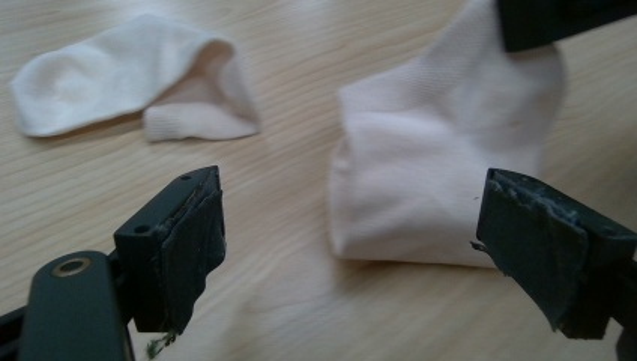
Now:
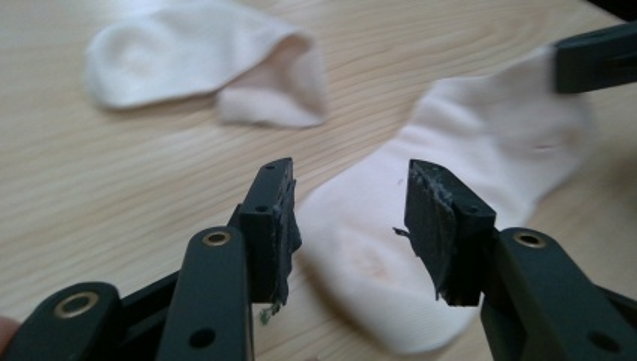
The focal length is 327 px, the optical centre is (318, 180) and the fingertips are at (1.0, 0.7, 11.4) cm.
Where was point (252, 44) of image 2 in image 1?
[178, 57]
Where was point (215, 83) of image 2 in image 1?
[140, 102]
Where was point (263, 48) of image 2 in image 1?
[185, 60]
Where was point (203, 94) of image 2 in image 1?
[130, 114]
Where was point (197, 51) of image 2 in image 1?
[128, 72]
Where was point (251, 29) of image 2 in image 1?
[178, 42]
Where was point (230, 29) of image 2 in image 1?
[159, 45]
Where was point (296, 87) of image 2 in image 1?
[227, 97]
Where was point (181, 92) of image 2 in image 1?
[106, 114]
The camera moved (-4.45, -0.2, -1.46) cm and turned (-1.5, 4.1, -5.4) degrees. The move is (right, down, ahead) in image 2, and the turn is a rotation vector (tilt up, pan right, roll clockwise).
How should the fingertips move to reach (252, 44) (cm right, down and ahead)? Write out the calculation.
Match in image 1: (178, 57)
Lens distortion: small
With the camera's turn undone = (178, 57) rotated by (1.5, -4.1, 5.4) degrees = (161, 28)
Parallax in x = 161 - 252 = -91 px
Pixels from centre = 161 - 318 = -157 px
Depth = (focal length * move right - pixels from centre * move ahead) / parallax = (327 * (-4.45) - (-157) * (-1.46)) / (-91) = (-1455.15 - 229.22) / (-91) = -1684.37 / (-91) = 18.5 cm
Right of the camera = (x - centre x) * depth / focal length = (252 - 318) * 18.5 / 327 = -3.7 cm
Down from the camera = (y - centre y) * depth / focal length = (44 - 180) * 18.5 / 327 = -7.7 cm
From the fingertips = (right, down, depth) - fingertips = (-3.7, -7.7, 18.5) - (1.0, 0.7, 11.4) = (-4.7, -8.4, 7.1) cm
If I closed now, would that point be between the fingertips? no
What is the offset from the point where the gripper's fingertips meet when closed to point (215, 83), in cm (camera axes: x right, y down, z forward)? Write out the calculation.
Match in image 1: (140, 102)
Lens distortion: small
With the camera's turn undone = (140, 102) rotated by (1.5, -4.1, 5.4) degrees = (116, 71)
Parallax in x = 116 - 215 = -99 px
Pixels from centre = 116 - 318 = -202 px
Depth = (focal length * move right - pixels from centre * move ahead) / parallax = (327 * (-4.45) - (-202) * (-1.46)) / (-99) = (-1455.15 - 294.92) / (-99) = -1750.07 / (-99) = 17.7 cm
Right of the camera = (x - centre x) * depth / focal length = (215 - 318) * 17.7 / 327 = -5.6 cm
Down from the camera = (y - centre y) * depth / focal length = (83 - 180) * 17.7 / 327 = -5.3 cm
From the fingertips = (right, down, depth) - fingertips = (-5.6, -5.3, 17.7) - (1.0, 0.7, 11.4) = (-6.6, -6.0, 6.3) cm
If I closed now, would that point be between the fingertips? no
